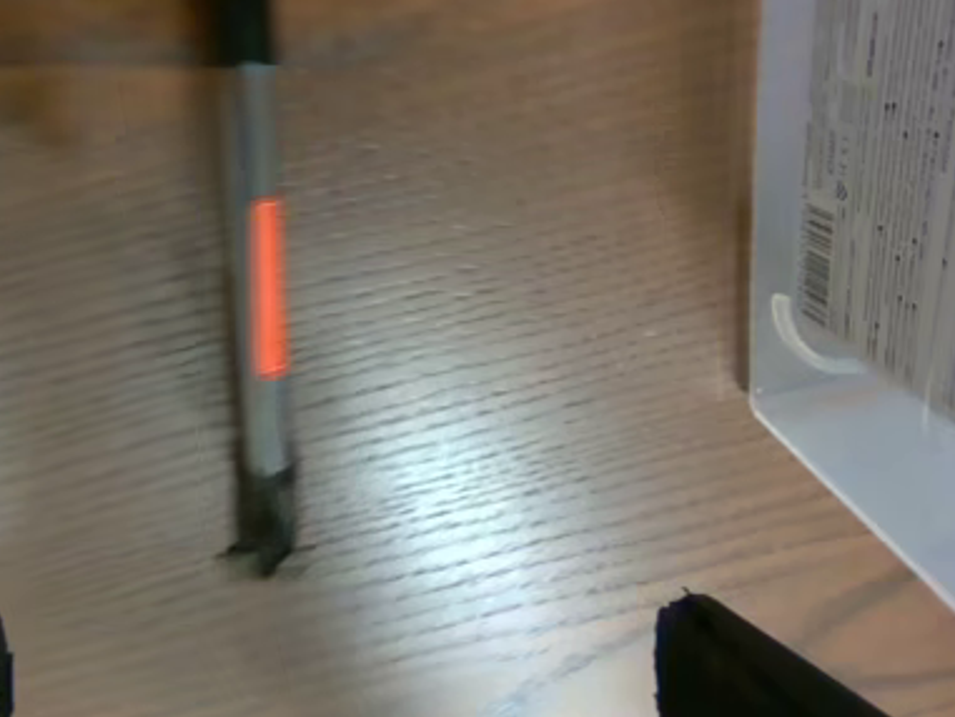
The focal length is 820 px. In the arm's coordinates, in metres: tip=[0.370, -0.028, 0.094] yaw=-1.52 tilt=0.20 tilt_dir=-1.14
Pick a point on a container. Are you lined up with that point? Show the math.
Container: at (953, 204)
Going straight down, the gripper lands at: (276, 330)
Error right in the picture ~ 0.104 m
Error up in the picture ~ 0.041 m
Picture right, in the arm's axes = (cos(yaw), sin(yaw)) = (cos(-1.52), sin(-1.52)) = (0.051, -0.999)
Picture up, in the arm's axes = (-sin(yaw), cos(yaw)) = (0.999, 0.051)
Move = error right * picture right + error up * picture up = 0.104 * (0.051, -0.999) + 0.041 * (0.999, 0.051) = (0.046, -0.102) m
Target = tip + move = (0.370, -0.028) + (0.046, -0.102) = (0.416, -0.130) m
Length of the move = sqrt(0.046**2 + (-0.102)**2) = 0.112 m
Lined up (within 0.02 m)? 0.112 >= 0.02, so no
